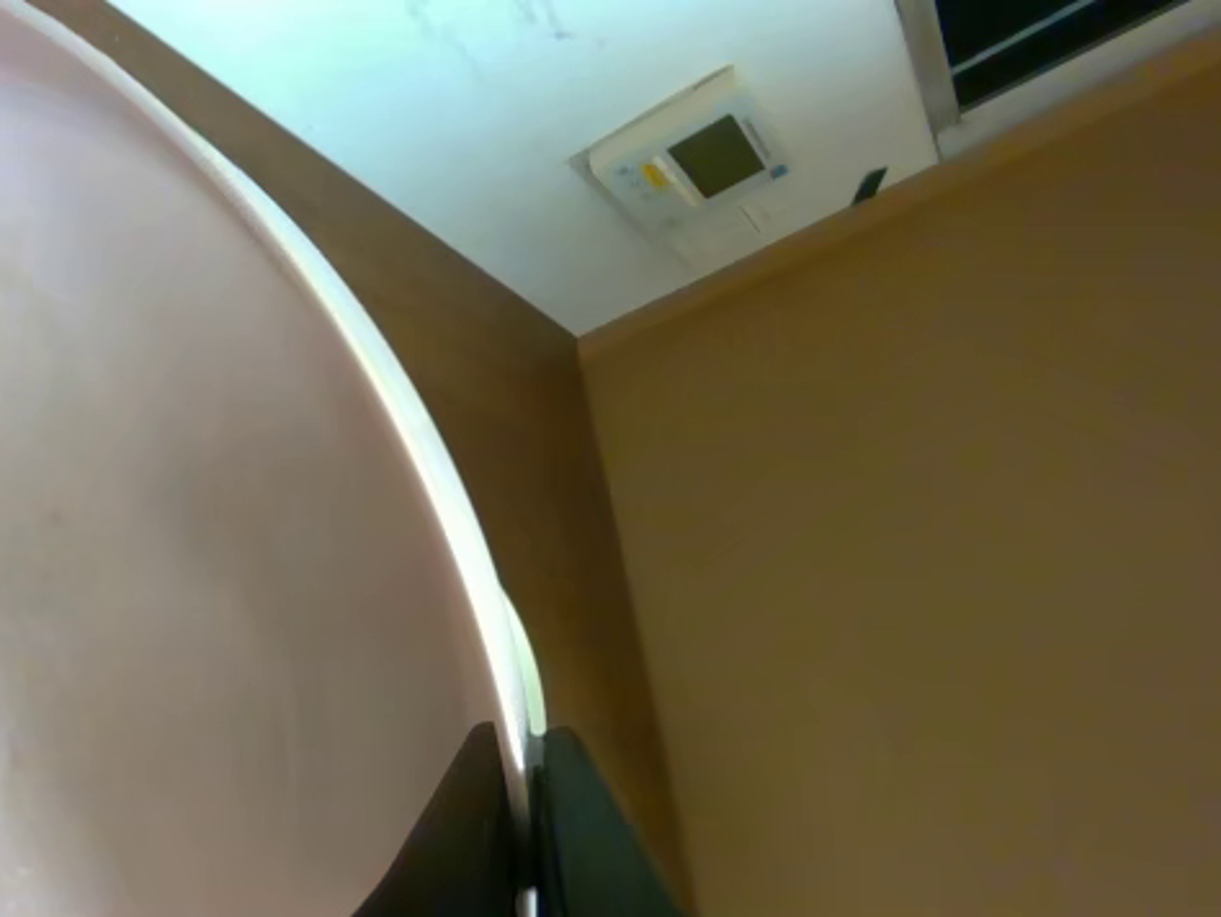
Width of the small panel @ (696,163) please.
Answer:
4.8 in
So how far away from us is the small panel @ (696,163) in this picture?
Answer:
25.2 in
